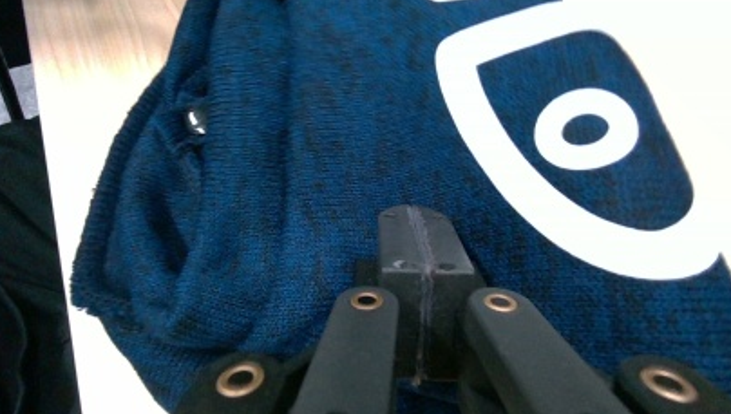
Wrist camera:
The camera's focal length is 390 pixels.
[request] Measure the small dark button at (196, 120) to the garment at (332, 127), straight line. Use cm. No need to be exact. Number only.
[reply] 5
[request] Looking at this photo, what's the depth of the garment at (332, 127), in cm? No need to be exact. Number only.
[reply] 12
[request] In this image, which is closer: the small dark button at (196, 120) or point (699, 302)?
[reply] point (699, 302)
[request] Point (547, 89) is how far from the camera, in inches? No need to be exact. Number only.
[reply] 5
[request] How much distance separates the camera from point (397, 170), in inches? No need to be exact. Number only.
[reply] 4
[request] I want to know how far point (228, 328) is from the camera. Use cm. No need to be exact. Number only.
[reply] 9
